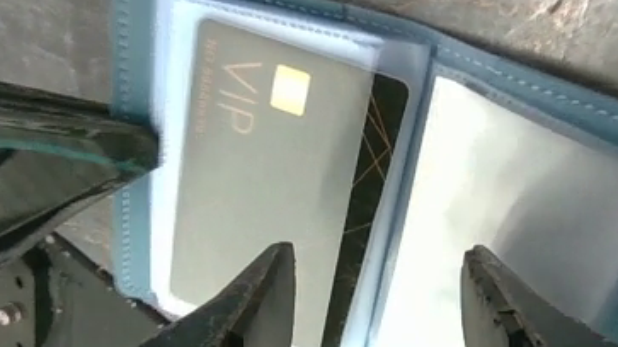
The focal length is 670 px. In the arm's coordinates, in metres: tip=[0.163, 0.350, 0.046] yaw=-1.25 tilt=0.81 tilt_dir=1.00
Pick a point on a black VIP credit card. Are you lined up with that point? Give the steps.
Black VIP credit card: at (291, 130)
Where the gripper would land if it went straight down: (421, 234)
Error right in the picture ≈ -0.030 m
Error up in the picture ≈ 0.025 m
Picture right, in the arm's axes = (cos(yaw), sin(yaw)) = (cos(-1.25), sin(-1.25)) = (0.315, -0.949)
Picture up, in the arm's axes = (-sin(yaw), cos(yaw)) = (0.949, 0.315)
Move = error right × picture right + error up × picture up = -0.030 × (0.315, -0.949) + 0.025 × (0.949, 0.315) = (0.014, 0.036) m
Goal = tip + move = (0.163, 0.350) + (0.014, 0.036) = (0.177, 0.386) m
Distance to move = √(0.014² + 0.036²) = 0.039 m
Lined up (within 0.02 m)? 0.039 ≥ 0.02, so no
